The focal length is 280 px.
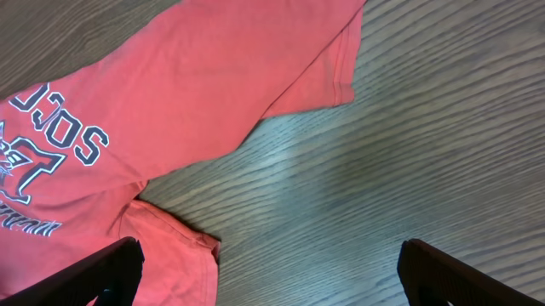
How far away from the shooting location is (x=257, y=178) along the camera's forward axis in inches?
11.42

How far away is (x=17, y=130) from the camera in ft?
1.110

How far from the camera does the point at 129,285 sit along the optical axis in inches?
3.45

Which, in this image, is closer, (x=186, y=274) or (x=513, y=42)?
(x=513, y=42)

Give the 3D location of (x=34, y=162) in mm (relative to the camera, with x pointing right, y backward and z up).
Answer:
(-292, -339, -14)

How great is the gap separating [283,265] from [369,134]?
165 millimetres

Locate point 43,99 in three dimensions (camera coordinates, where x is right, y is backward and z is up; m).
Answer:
(-0.269, -0.325, 0.062)

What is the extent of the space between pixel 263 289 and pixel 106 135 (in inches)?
9.86

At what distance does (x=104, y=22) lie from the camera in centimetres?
30.0

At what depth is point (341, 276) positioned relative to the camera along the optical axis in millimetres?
287

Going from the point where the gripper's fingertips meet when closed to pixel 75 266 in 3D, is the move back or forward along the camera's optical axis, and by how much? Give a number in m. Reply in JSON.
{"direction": "back", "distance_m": 0.025}

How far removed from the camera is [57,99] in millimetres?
322

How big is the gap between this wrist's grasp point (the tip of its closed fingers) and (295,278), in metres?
0.228

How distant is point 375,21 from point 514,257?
0.252 meters

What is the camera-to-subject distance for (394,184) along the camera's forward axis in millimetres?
264

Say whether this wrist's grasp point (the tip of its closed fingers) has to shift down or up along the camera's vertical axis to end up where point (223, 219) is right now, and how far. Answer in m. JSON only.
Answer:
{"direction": "down", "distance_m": 0.040}

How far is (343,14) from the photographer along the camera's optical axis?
25.2 centimetres

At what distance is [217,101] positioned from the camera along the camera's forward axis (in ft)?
0.942

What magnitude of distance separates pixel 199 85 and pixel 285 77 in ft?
0.298

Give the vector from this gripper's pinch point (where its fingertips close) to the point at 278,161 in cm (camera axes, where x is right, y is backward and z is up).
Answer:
(0.8, -18.8, 2.5)

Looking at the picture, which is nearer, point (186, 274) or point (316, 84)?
point (316, 84)

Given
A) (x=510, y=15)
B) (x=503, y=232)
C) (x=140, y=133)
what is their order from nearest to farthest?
(x=510, y=15), (x=503, y=232), (x=140, y=133)

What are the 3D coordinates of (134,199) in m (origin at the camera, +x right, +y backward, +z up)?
(-0.159, -0.323, -0.056)

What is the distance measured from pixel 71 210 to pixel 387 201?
370 mm

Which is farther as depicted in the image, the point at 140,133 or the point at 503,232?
the point at 140,133

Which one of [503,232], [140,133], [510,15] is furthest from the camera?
[140,133]

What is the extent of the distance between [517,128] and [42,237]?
54.3 cm
